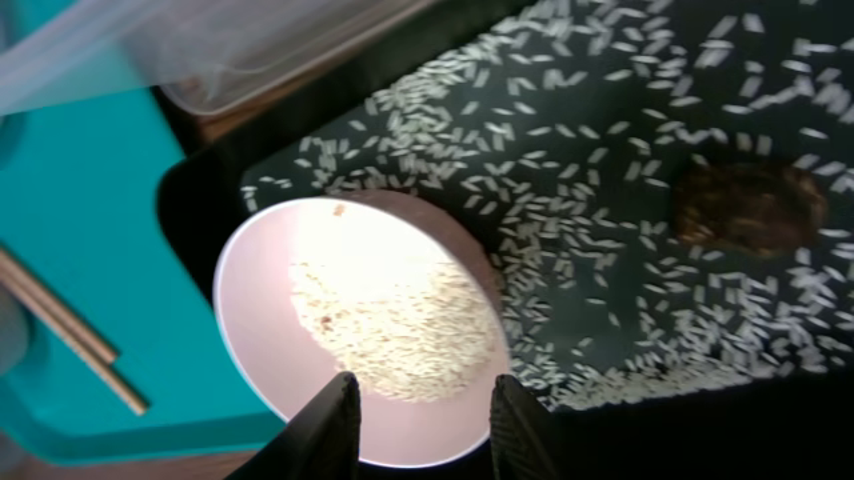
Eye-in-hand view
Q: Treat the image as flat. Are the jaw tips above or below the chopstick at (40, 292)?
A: The jaw tips appear below the chopstick at (40, 292) in the image.
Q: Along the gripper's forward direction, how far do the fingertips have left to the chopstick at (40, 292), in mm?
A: 162mm ahead.
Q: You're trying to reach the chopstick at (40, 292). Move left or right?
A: Left, that's it.
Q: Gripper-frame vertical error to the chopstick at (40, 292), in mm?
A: It's 75mm down in the gripper's frame.
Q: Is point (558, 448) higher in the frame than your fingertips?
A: No.
